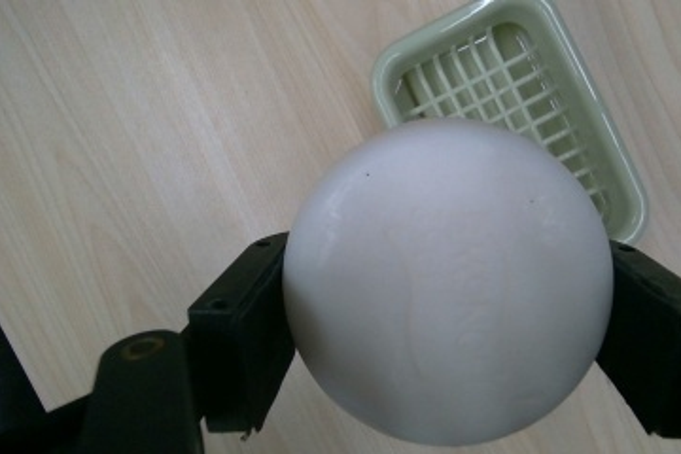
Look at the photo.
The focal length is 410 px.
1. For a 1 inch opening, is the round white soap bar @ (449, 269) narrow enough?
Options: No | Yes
No
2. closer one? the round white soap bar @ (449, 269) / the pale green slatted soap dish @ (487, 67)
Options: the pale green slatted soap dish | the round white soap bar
the round white soap bar
